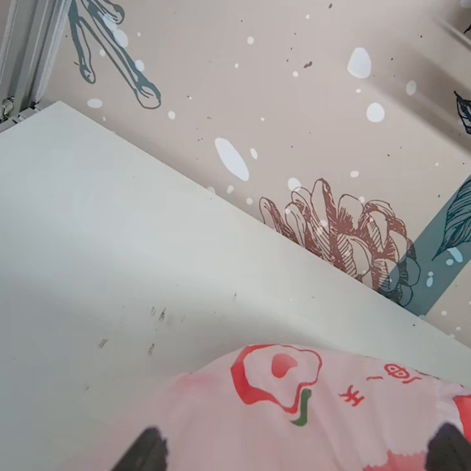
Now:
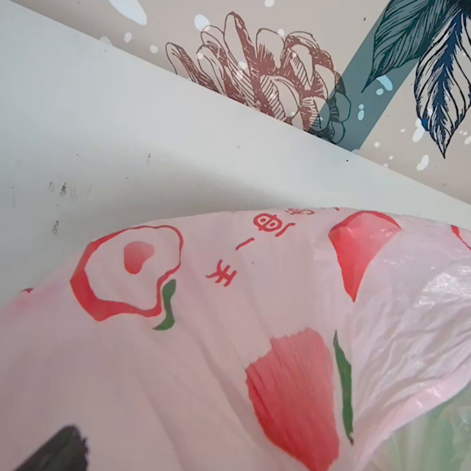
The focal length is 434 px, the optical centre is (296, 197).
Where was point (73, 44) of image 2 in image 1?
[187, 191]
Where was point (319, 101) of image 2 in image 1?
[389, 264]
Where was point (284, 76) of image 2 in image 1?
[359, 237]
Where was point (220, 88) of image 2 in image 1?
[300, 240]
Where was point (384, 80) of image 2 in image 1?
[454, 252]
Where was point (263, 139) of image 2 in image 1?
[336, 293]
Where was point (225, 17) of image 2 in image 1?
[314, 181]
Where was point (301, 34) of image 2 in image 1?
[379, 202]
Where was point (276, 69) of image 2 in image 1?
[353, 229]
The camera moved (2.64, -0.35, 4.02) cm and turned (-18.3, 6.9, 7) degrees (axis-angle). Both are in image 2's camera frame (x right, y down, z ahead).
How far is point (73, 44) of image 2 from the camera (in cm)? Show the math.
Same point in image 1: (187, 191)
Lens distortion: small, but non-square pixels can throw off triangulation
Depth ≈ 47.9 cm
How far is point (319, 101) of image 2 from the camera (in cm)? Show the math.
Same point in image 1: (389, 264)
Lens distortion: small, but non-square pixels can throw off triangulation
Depth ≈ 60.9 cm
